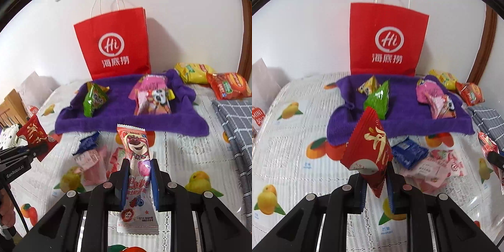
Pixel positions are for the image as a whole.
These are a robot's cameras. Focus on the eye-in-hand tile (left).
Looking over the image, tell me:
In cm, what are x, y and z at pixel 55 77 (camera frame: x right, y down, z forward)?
(-41.1, -27.5, 55.1)

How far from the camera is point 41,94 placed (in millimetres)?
510

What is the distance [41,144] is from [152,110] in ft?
0.79

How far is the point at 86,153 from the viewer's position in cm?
20.1

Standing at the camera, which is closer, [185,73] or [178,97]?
[178,97]

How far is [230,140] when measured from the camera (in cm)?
18.1

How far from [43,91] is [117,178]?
66.4 cm

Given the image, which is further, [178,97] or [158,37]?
[158,37]

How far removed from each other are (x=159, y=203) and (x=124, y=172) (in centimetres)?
3.8

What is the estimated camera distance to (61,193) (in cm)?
18.9

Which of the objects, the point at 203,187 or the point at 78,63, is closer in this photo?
the point at 203,187

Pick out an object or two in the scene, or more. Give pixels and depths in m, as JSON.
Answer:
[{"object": "pink bear lollipop packet", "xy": [137, 168], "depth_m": 0.102}, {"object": "towel", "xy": [118, 120], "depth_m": 0.247}]

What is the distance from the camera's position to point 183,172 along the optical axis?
6.99 inches

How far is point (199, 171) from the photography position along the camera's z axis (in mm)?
169

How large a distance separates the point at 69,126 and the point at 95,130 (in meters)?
0.07

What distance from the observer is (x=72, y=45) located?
1.377 ft

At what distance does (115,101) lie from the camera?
34.6 centimetres

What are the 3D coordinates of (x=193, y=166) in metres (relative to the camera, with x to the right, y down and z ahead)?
(0.119, 0.073, 0.180)
